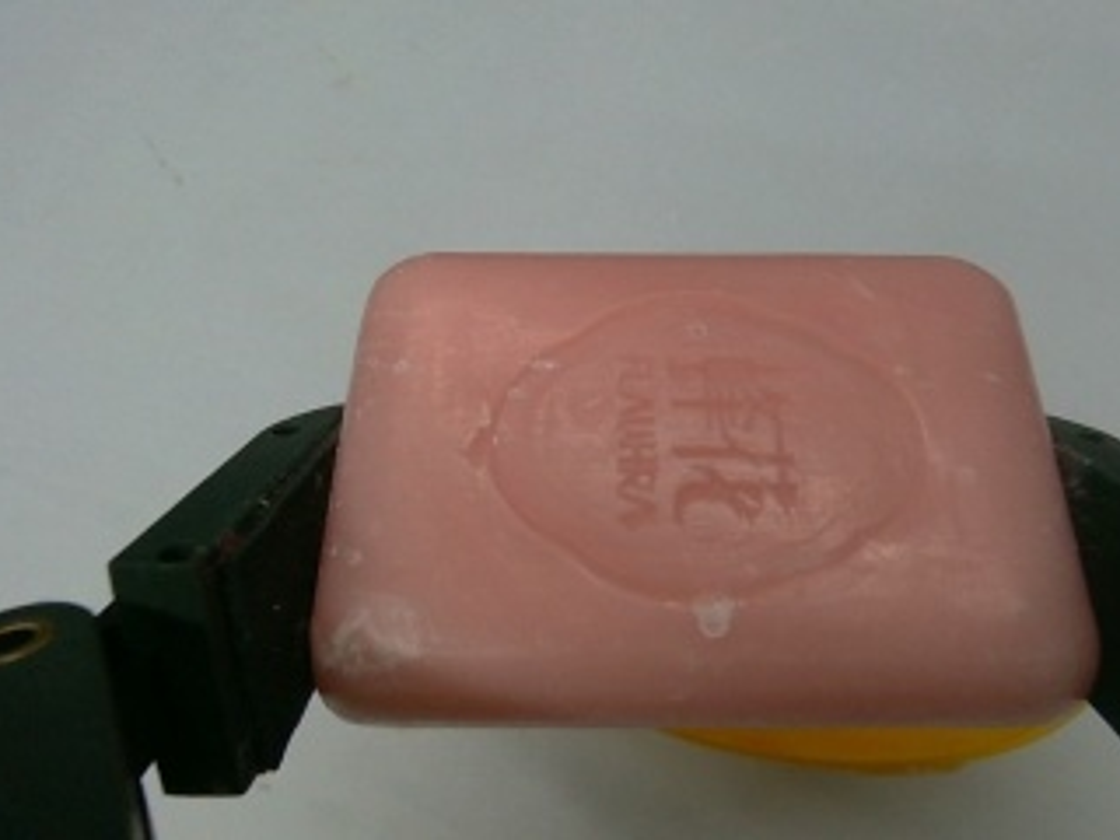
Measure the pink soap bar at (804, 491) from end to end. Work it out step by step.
Actual size ≈ 7.4 cm
Endpoints: (334, 491), (1058, 491)
Apparent size = 1058 − 334 = 724 px
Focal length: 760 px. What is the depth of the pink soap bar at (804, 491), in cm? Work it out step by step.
Distance from the camera = focal length × actual size ÷ apparent size = 760 × 7.4 ÷ 724 = 7.8 cm
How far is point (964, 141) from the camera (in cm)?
23.4
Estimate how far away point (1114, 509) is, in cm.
7.6
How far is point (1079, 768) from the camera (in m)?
0.15
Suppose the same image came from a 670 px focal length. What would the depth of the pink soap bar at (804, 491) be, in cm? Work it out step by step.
Distance from the camera = focal length × actual size ÷ apparent size = 670 × 7.4 ÷ 724 = 6.8 cm
